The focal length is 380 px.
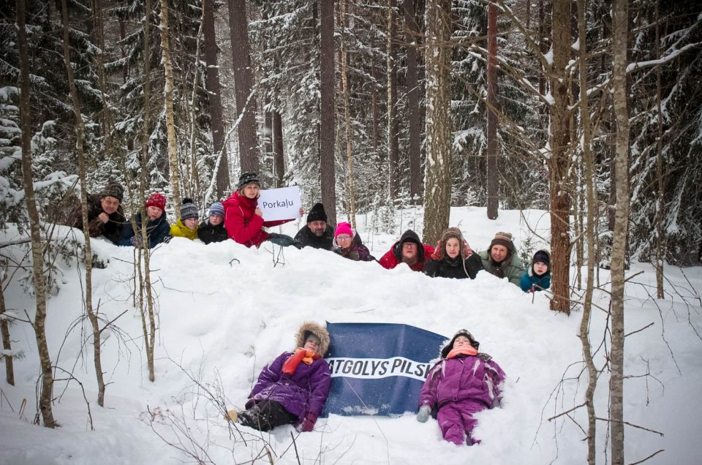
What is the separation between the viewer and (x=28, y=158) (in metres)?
2.43

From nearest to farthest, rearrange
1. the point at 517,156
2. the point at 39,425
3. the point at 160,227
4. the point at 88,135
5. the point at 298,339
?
the point at 39,425 < the point at 517,156 < the point at 298,339 < the point at 160,227 < the point at 88,135

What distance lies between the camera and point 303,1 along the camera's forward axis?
11898 mm

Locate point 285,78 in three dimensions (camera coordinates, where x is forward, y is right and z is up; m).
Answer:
(13.21, -2.29, 5.39)

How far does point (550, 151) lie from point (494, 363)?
78.6 inches

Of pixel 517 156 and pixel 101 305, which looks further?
pixel 101 305

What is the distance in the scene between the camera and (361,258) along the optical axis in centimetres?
620

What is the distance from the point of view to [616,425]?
7.11 ft

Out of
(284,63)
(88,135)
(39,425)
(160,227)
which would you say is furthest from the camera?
(284,63)

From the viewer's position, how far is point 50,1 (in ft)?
29.0

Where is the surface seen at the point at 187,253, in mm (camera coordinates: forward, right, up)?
(5086, -2205, -281)

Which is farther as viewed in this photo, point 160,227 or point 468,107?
point 468,107

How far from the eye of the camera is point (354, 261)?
17.6 ft

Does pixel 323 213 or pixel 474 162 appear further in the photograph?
pixel 474 162

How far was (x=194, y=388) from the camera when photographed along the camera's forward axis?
11.9ft

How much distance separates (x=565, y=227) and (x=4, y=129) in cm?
541

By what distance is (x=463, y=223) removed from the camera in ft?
41.5

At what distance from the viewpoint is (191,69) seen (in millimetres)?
10828

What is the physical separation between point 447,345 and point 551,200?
1.77 metres

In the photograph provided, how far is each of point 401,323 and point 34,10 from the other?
10.5 m

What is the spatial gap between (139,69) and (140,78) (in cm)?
122

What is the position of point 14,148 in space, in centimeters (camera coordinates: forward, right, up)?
(364, -325, 82)

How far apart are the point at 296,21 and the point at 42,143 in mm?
9688
